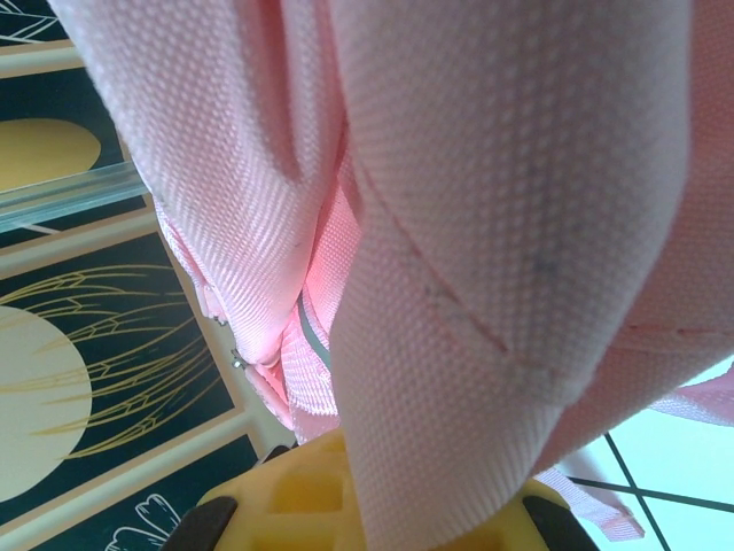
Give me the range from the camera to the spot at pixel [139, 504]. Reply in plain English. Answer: From the lens, the spot at pixel [139, 504] is about 24.2in away.
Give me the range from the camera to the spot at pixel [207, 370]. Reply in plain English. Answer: From the lens, the spot at pixel [207, 370] is about 27.1in away.
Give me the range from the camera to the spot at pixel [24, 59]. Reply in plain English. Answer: From the lens, the spot at pixel [24, 59] is about 18.1in away.
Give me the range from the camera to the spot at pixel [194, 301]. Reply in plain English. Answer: From the lens, the spot at pixel [194, 301] is about 27.9in away.
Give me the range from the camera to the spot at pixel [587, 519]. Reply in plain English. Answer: From the lens, the spot at pixel [587, 519] is about 10.3in away.
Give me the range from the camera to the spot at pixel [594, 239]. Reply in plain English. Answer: From the lens, the spot at pixel [594, 239] is about 2.1in away.
